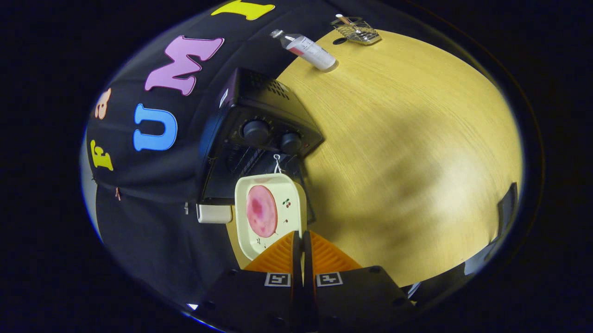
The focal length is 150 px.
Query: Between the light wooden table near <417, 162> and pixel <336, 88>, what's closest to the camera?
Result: the light wooden table near <417, 162>
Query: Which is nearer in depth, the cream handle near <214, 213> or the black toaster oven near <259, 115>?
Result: the black toaster oven
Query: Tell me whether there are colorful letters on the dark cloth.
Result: Yes, there are colorful letters on the dark cloth.
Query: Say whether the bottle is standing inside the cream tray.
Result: No, the bottle is not in the cream tray.
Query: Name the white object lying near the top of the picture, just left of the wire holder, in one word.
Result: Bottle
